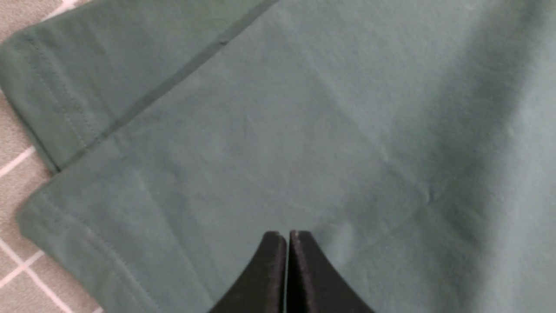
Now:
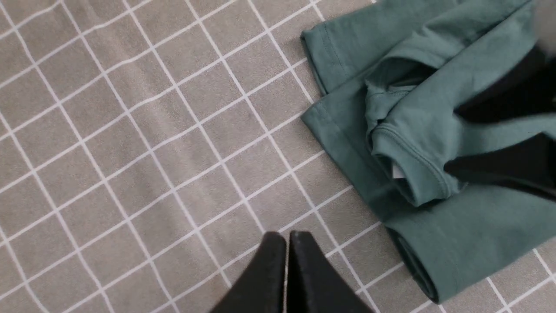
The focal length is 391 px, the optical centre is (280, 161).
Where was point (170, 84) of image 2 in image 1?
out of view
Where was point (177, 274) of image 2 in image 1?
out of view
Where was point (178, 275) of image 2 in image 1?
out of view
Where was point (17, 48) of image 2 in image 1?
out of view
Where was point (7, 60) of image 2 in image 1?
out of view
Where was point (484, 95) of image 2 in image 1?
moved
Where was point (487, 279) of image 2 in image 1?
out of view
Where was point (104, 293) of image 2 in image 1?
out of view
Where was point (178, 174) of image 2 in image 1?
out of view
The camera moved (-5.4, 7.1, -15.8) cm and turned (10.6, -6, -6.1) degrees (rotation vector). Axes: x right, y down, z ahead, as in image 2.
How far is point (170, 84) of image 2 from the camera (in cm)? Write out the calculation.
Match in image 1: out of view, so can't triangulate
Depth ≈ 34.4 cm
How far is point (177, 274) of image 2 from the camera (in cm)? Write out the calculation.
Match in image 1: out of view, so can't triangulate
Depth ≈ 33.0 cm
